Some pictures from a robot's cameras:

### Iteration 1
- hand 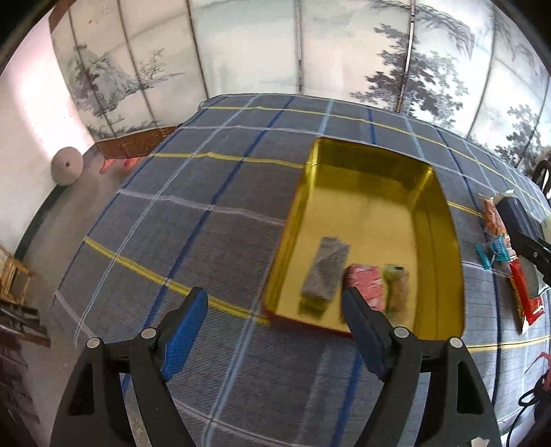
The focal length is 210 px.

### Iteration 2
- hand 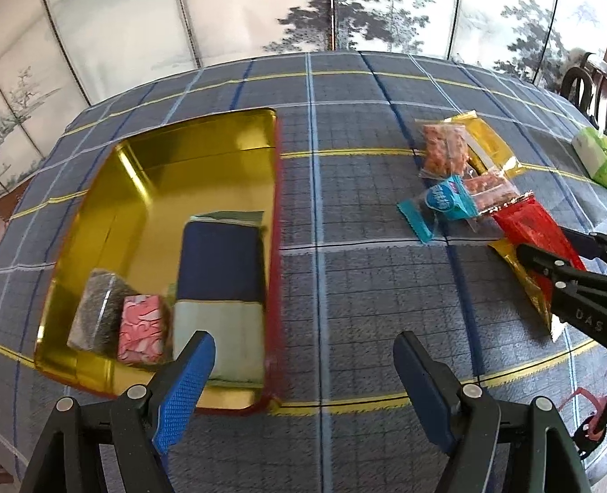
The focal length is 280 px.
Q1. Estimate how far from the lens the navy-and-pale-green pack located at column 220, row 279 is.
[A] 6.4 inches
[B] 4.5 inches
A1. A

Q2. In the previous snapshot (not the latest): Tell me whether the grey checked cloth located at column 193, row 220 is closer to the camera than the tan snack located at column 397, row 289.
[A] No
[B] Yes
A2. A

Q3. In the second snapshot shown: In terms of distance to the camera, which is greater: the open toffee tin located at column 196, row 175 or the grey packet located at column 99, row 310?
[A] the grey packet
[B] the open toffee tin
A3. B

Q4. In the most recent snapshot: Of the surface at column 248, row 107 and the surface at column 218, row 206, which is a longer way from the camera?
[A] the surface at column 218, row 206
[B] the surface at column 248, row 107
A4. B

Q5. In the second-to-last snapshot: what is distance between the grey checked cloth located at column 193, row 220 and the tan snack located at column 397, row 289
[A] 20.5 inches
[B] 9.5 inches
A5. B

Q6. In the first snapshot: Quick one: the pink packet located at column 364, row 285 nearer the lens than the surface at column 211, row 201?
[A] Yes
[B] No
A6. A

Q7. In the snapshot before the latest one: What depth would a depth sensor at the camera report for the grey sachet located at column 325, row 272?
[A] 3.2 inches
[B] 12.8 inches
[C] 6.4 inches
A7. C

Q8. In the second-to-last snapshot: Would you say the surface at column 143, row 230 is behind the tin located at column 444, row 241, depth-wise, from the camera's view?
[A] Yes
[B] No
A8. A

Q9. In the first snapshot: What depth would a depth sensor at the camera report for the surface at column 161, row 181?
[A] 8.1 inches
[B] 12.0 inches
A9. B

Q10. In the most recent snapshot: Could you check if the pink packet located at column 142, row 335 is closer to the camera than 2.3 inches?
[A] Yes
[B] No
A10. B

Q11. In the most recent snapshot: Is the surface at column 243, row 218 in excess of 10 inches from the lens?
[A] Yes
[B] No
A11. B

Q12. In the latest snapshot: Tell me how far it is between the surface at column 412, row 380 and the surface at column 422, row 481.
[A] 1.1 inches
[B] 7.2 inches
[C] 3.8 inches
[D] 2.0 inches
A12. C

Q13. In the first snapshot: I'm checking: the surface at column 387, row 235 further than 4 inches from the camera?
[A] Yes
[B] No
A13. A

